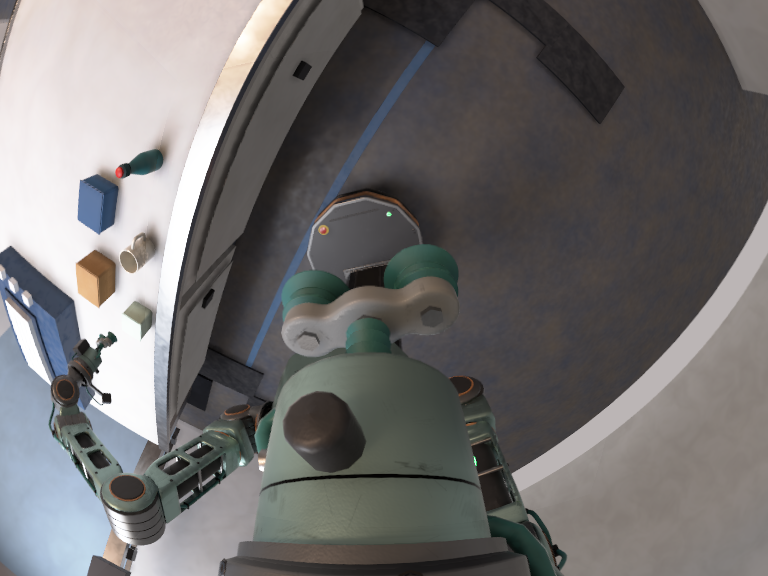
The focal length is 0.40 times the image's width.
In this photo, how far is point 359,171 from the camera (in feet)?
4.799

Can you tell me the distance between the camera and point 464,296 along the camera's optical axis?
1.871 meters

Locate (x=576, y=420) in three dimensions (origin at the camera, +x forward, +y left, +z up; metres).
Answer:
(2.820, -2.238, -1.540)

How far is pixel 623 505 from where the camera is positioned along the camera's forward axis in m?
2.374

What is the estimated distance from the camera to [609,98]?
114.6cm

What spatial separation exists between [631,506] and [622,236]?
3.594 metres

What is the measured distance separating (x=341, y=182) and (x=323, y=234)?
0.321 meters

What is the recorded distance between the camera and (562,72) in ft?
3.640

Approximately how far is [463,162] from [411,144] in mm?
284

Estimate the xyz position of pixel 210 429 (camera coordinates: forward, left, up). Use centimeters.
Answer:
(52.0, 36.4, -29.7)

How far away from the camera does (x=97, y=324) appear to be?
892 mm

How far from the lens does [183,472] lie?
357 millimetres

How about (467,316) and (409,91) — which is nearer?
(409,91)

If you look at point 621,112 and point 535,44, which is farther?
point 621,112

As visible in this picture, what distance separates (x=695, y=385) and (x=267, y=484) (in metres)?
4.771

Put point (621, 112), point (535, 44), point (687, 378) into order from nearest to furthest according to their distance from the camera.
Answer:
point (535, 44) → point (621, 112) → point (687, 378)

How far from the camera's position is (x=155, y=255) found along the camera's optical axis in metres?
0.744

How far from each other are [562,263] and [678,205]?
47.39 inches

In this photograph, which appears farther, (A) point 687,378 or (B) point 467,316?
(A) point 687,378

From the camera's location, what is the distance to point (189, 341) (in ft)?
4.126

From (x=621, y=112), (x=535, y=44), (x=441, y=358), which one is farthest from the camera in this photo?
(x=441, y=358)

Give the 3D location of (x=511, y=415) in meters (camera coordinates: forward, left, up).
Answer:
(2.619, -1.244, -1.244)

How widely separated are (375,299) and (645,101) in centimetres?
226.1
